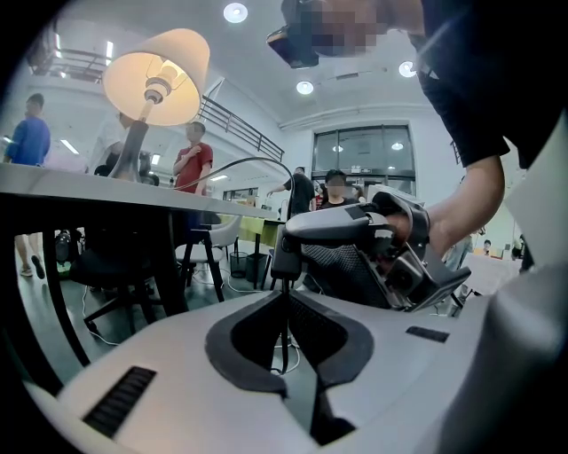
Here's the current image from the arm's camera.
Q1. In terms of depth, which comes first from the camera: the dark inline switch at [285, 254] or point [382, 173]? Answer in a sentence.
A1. Pretty sure it's the dark inline switch at [285, 254].

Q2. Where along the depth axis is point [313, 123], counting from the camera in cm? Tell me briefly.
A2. Depth: 416 cm.

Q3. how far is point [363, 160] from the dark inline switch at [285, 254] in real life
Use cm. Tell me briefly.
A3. About 497 cm, straight-line.

